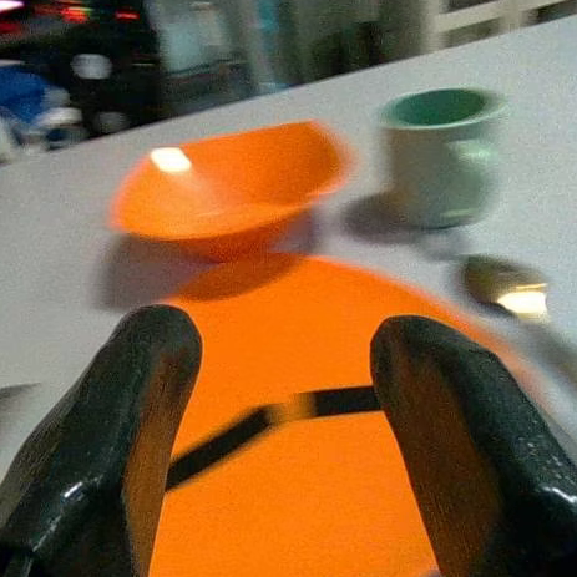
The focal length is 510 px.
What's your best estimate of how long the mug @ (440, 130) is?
10.3 centimeters

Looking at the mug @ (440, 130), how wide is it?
6.9 centimeters

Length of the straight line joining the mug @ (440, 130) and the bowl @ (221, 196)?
20.2 centimeters

